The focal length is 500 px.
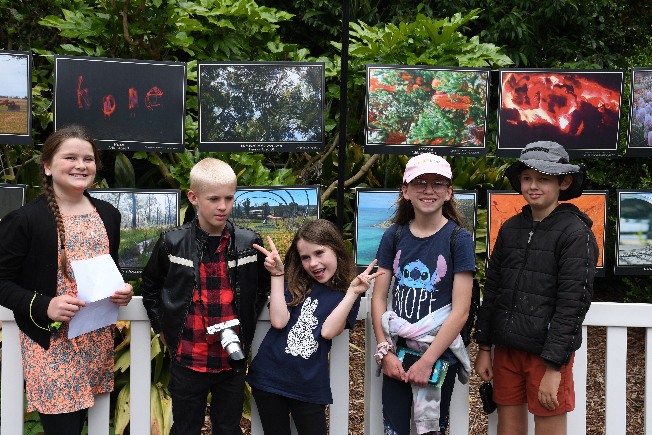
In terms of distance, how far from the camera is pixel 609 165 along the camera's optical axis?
474 cm

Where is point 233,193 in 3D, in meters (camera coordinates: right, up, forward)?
(-0.38, 0.10, 2.06)

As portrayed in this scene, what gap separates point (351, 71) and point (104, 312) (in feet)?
7.80

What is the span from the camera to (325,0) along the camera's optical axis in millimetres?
6464

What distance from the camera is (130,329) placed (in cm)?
230

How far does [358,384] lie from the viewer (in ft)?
12.9

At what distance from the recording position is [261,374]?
6.86 ft

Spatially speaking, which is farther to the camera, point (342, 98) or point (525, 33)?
point (525, 33)

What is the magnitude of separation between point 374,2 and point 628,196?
15.2 feet

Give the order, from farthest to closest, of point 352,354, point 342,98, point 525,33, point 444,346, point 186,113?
point 525,33 → point 352,354 → point 186,113 → point 342,98 → point 444,346

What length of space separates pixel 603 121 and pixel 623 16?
16.9ft

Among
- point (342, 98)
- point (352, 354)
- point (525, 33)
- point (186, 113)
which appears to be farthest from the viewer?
point (525, 33)

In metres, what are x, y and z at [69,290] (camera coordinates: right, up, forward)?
(-1.06, -0.30, 2.07)

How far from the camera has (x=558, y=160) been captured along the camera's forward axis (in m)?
2.08

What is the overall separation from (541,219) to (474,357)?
95.8 inches

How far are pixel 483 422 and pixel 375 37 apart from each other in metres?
2.81

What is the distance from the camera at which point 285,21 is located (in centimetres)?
691

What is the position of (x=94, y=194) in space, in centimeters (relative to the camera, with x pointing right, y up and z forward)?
(-138, 14, 298)

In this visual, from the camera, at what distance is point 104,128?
2922mm

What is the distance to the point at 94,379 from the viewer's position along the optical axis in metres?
2.09

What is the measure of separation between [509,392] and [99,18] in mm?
3304

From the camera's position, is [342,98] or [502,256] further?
[342,98]
